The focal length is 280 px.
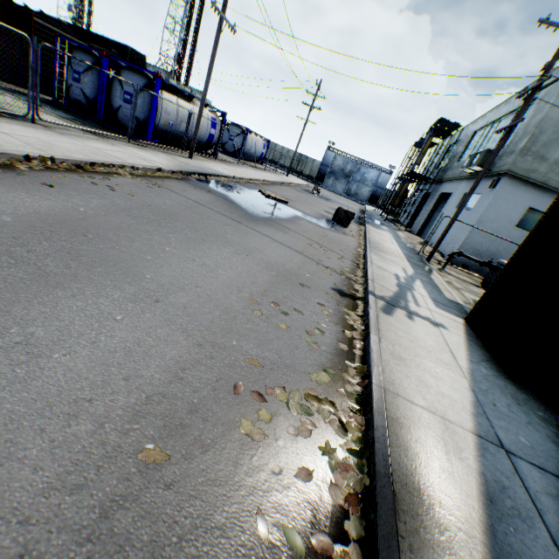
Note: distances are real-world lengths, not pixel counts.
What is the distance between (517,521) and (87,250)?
528 cm

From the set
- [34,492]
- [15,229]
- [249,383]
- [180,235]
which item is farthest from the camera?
[180,235]

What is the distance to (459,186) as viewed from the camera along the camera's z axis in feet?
63.6

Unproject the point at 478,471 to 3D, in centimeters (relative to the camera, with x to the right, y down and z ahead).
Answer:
(180, 174, 253)

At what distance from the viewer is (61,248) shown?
3.59m

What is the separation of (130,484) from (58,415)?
27.4 inches

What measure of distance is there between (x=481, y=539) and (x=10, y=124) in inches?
461

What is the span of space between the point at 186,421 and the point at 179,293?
1.85 m

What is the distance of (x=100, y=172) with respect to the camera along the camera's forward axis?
721 centimetres

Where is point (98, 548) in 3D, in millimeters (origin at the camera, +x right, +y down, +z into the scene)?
(-911, 1354, 1404)

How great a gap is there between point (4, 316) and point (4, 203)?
2.73m

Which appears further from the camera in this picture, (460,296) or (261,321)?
(460,296)

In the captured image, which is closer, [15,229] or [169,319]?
[169,319]

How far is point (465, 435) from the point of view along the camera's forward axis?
2912mm

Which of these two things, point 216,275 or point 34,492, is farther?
point 216,275

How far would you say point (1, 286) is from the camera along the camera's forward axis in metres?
2.67

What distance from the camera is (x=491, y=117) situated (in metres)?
19.2

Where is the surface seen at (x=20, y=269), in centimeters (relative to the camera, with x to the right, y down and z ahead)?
(-276, -11, 298)

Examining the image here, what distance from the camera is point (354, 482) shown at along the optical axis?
7.14ft

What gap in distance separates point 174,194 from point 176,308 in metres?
5.68

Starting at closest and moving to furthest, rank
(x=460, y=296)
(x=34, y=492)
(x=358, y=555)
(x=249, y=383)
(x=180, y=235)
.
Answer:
(x=34, y=492) < (x=358, y=555) < (x=249, y=383) < (x=180, y=235) < (x=460, y=296)

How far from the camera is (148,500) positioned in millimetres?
1649

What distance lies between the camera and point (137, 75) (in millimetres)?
13141
